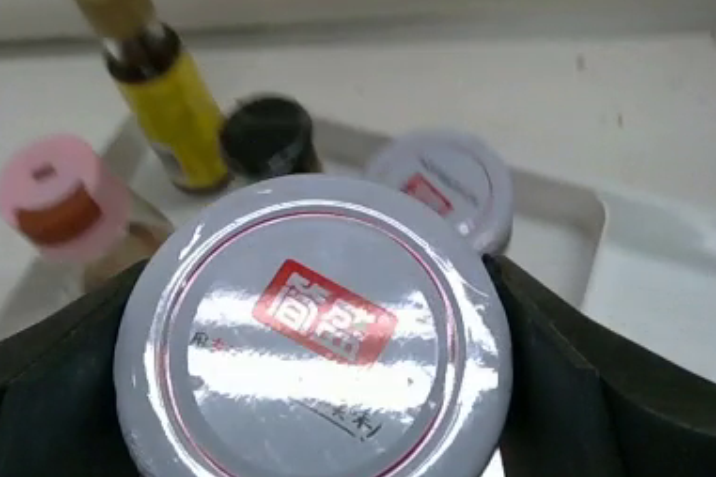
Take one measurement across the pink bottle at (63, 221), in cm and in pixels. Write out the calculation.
Real size ~ 4.3 cm
Opposite edges: (36, 246), (115, 177)
Size in the image = sqrt((115 - 36)**2 + (246 - 177)**2) = 105 px
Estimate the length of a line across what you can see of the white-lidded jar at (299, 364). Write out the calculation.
Real size ~ 5.8 cm
Opposite edges: (137, 283), (488, 459)
Size in the image = sqrt((488 - 137)**2 + (459 - 283)**2) = 393 px
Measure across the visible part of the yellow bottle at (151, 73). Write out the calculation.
Real size ~ 3.6 cm
Opposite edges: (120, 91), (189, 52)
Size in the image = sqrt((189 - 120)**2 + (91 - 52)**2) = 79 px
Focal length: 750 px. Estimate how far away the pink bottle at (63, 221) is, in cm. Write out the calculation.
Depth = focal length * real size / size in the image = 750 * 4.3 / 105 = 30.7 cm
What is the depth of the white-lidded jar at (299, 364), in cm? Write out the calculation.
Depth = focal length * real size / size in the image = 750 * 5.8 / 393 = 11.1 cm
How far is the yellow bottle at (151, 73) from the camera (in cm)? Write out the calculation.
Depth = focal length * real size / size in the image = 750 * 3.6 / 79 = 34.2 cm
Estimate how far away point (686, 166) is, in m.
0.392
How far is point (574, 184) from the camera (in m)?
0.351
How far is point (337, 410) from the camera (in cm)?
10.4
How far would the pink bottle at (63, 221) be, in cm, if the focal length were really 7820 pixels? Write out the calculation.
Depth = focal length * real size / size in the image = 7820 * 4.3 / 105 = 320.2 cm
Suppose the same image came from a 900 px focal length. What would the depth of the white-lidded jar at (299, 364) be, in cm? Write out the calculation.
Depth = focal length * real size / size in the image = 900 * 5.8 / 393 = 13.3 cm
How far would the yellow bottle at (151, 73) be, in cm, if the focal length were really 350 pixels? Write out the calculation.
Depth = focal length * real size / size in the image = 350 * 3.6 / 79 = 15.9 cm
